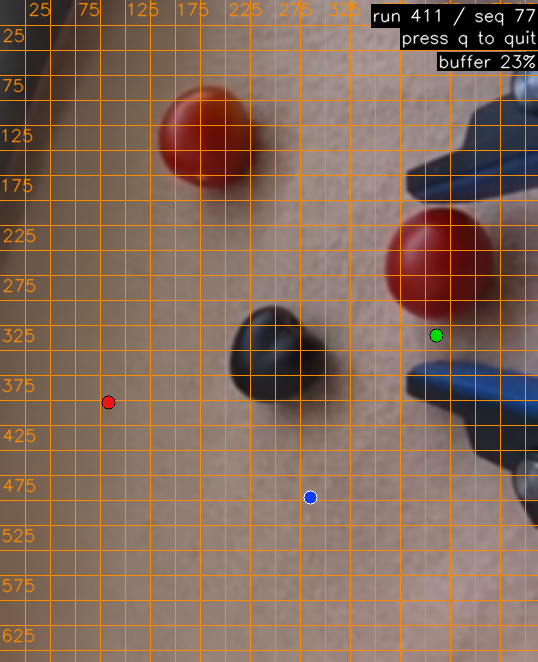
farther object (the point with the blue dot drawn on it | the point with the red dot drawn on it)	The point with the red dot drawn on it.
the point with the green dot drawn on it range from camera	12.5 cm.
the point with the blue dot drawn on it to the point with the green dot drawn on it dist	5.0 cm.
